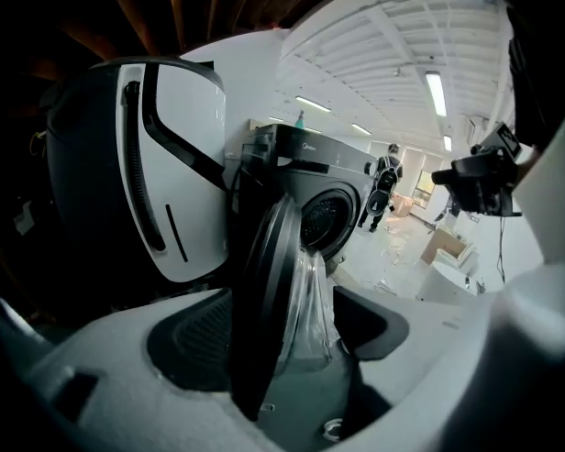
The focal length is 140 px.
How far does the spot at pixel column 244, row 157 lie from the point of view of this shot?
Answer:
Its depth is about 685 mm.
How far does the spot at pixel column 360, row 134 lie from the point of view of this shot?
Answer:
Its depth is about 4879 mm.
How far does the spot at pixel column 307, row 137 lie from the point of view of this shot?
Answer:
Its depth is about 372 mm.
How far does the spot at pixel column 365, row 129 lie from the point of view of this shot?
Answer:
Its depth is about 4319 mm.
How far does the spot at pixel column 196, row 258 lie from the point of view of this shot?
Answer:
Its depth is about 516 mm.
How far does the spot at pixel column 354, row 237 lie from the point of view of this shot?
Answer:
Its depth is about 2203 mm.
